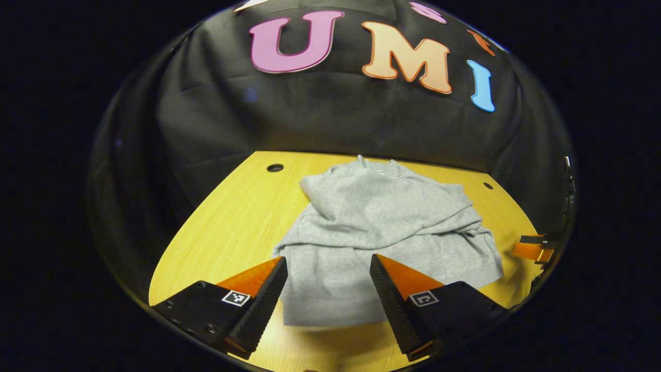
| estimated depth of the point at x=272, y=279 (centimetres) | 9.8 |
| estimated depth of the point at x=243, y=205 (centimetres) | 33.1 |
| estimated depth of the point at x=276, y=197 (centimetres) | 36.4 |
| estimated depth of the point at x=435, y=239 (centimetres) | 24.8 |
| estimated depth of the point at x=279, y=270 (centimetres) | 11.6 |
| estimated depth of the point at x=408, y=261 (centimetres) | 22.2 |
